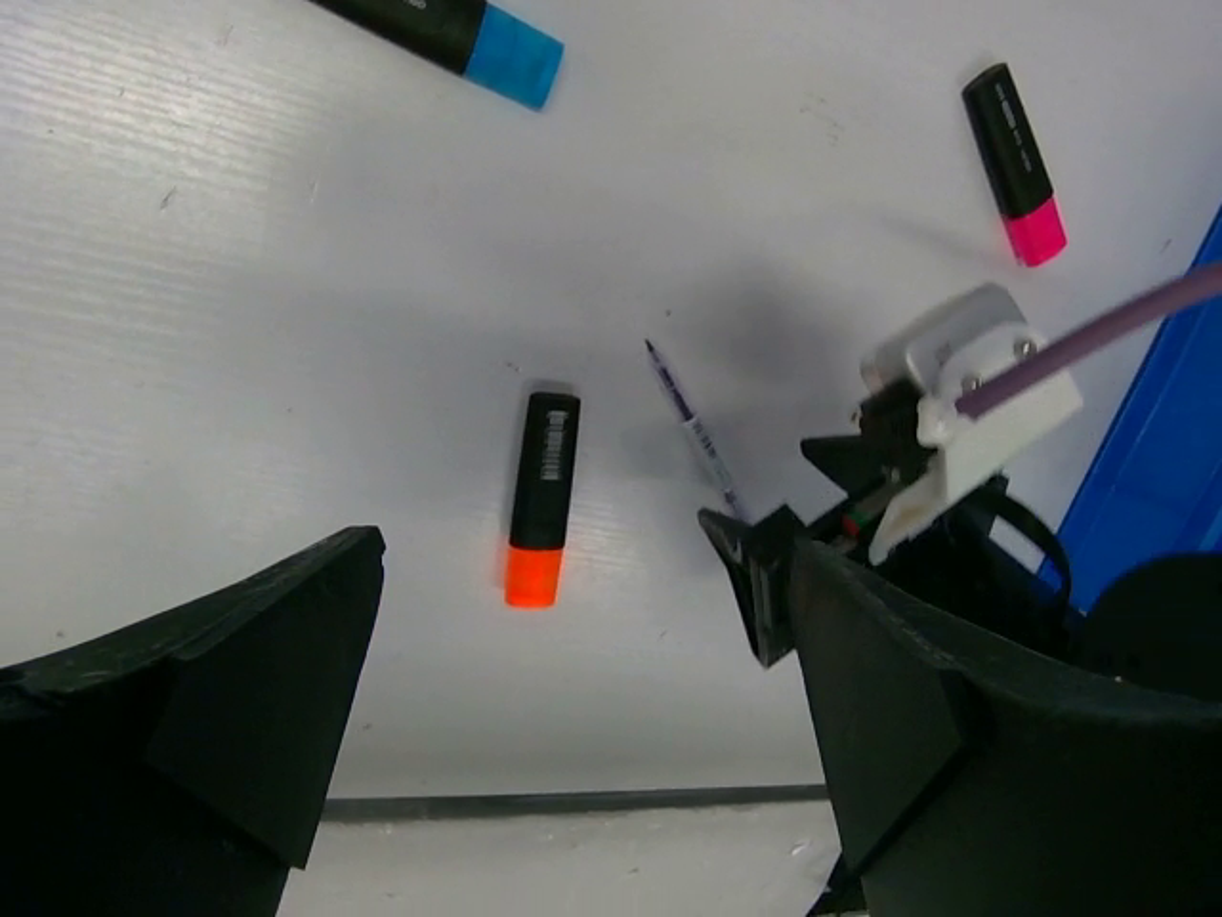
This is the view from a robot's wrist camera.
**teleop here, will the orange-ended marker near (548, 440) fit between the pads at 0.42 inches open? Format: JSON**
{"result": false}

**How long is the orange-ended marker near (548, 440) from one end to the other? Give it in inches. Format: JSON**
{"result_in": 4.2}

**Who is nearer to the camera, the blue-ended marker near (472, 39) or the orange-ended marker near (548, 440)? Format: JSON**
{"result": "blue-ended marker"}

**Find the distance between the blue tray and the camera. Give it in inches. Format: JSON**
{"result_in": 18.2}

